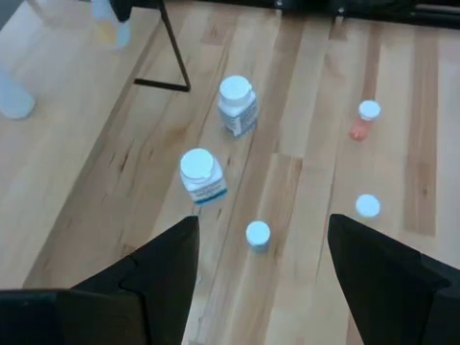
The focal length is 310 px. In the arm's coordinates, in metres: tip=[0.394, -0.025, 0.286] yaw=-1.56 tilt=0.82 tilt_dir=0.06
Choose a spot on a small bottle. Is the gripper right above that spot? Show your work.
Small bottle: at (203, 178)
Spot straight below the gripper: (258, 303)
Offset right in the image ≈ -0.059 m
Offset up in the image ≈ 0.127 m
Image right, in the arm's axes = (cos(yaw), sin(yaw)) = (cos(-1.56), sin(-1.56)) = (0.011, -1.000)
Image up, in the arm's axes = (-sin(yaw), cos(yaw)) = (1.000, 0.011)
Move = offset right × image right + offset up × image up = -0.059 × (0.011, -1.000) + 0.127 × (1.000, 0.011) = (0.126, 0.060) m
Target = tip + move = (0.394, -0.025) + (0.126, 0.060) = (0.520, 0.035) m
Distance to move = √(0.126² + 0.060²) = 0.140 m
Lined up (within 0.02 m)? 0.140 ≥ 0.02, so no
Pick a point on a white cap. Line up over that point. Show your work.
White cap: at (367, 202)
Spot straight below the gripper: (258, 303)
Offset right in the image ≈ 0.125 m
Offset up in the image ≈ 0.099 m
Image right, in the arm's axes = (cos(yaw), sin(yaw)) = (cos(-1.56), sin(-1.56)) = (0.011, -1.000)
Image up, in the arm's axes = (-sin(yaw), cos(yaw)) = (1.000, 0.011)
Move = offset right × image right + offset up × image up = 0.125 × (0.011, -1.000) + 0.099 × (1.000, 0.011) = (0.100, -0.124) m
Target = tip + move = (0.394, -0.025) + (0.100, -0.124) = (0.494, -0.149) m
Distance to move = √(0.100² + (-0.124)²) = 0.159 m
Lined up before moving (within 0.02 m)? 0.159 ≥ 0.02, so no
